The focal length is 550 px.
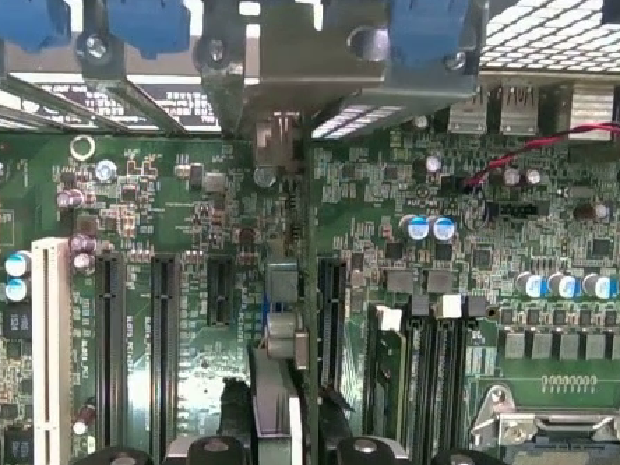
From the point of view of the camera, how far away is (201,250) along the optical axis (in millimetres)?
202

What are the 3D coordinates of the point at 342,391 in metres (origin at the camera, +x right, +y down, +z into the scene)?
(0.012, 0.061, 0.212)

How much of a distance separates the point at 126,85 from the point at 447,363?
164mm

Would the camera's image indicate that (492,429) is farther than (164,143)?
Yes

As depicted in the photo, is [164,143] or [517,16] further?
[164,143]

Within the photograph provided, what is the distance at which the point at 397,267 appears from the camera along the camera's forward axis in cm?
21.1

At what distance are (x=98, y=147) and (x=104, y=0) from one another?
0.391 ft

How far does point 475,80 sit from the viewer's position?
98 millimetres

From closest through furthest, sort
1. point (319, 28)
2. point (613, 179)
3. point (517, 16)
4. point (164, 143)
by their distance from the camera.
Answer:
point (319, 28)
point (517, 16)
point (164, 143)
point (613, 179)

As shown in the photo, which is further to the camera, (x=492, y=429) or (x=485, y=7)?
(x=492, y=429)

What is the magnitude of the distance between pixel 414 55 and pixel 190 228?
12.9 cm

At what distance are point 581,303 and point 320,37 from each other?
17.7cm

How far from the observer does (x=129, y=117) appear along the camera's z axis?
158mm

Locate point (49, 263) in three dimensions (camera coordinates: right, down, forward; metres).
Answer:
(-0.091, 0.011, 0.184)

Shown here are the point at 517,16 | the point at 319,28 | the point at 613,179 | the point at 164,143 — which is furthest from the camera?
the point at 613,179

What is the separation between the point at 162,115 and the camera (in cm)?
14.9

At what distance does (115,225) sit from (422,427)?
14.0 centimetres

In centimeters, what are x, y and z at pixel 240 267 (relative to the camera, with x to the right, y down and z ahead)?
(-2.6, 1.3, 20.5)

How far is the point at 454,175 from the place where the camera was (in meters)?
0.211

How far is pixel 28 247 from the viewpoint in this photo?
0.636 feet

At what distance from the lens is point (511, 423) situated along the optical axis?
0.219 m

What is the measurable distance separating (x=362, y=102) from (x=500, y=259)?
129 mm

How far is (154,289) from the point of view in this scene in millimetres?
200
